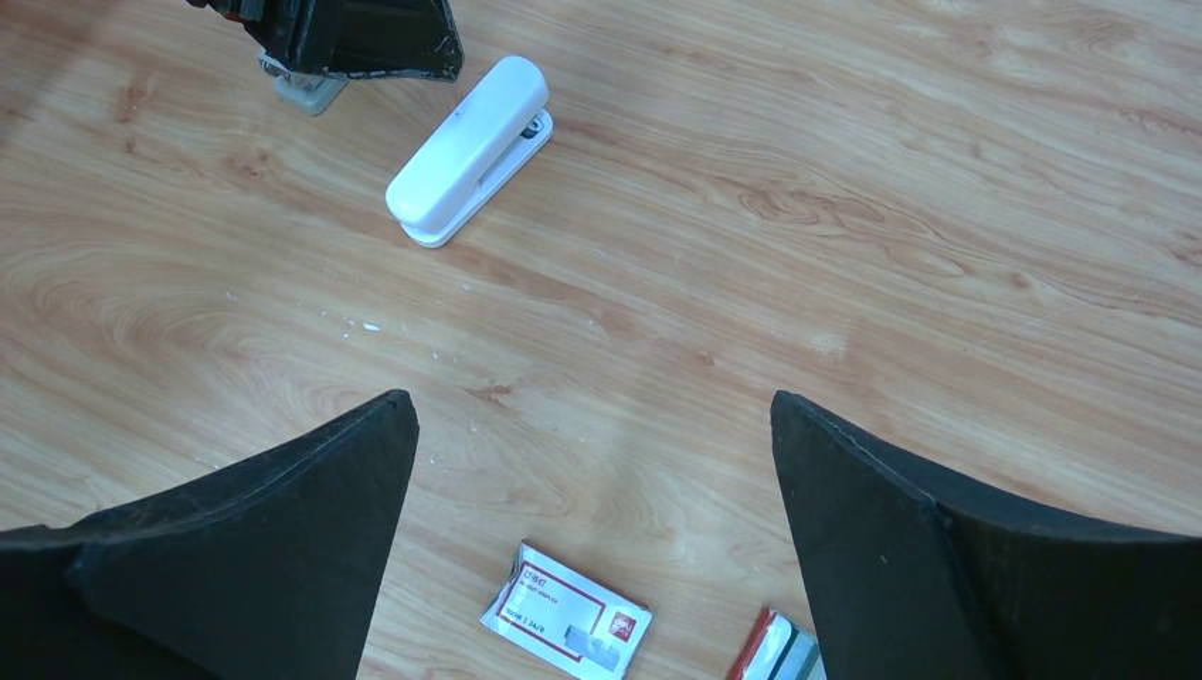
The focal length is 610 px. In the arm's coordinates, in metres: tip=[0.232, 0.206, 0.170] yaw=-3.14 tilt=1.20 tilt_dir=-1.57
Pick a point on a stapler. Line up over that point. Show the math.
Stapler: at (493, 131)
Going straight down, the gripper lands at: (582, 474)
Error right in the image ≈ -0.044 m
Error up in the image ≈ 0.162 m
Image right, in the arm's axes = (cos(yaw), sin(yaw)) = (cos(-3.14), sin(-3.14)) = (-1.000, -0.002)
Image up, in the arm's axes = (-sin(yaw), cos(yaw)) = (0.002, -1.000)
Move = error right * image right + error up * image up = -0.044 * (-1.000, -0.002) + 0.162 * (0.002, -1.000) = (0.044, -0.162) m
Target = tip + move = (0.232, 0.206) + (0.044, -0.162) = (0.276, 0.044) m
Length of the move = sqrt(0.044^2 + (-0.162)^2) = 0.168 m
Lined up before the move (within 0.02 m)? 0.168 >= 0.02, so no
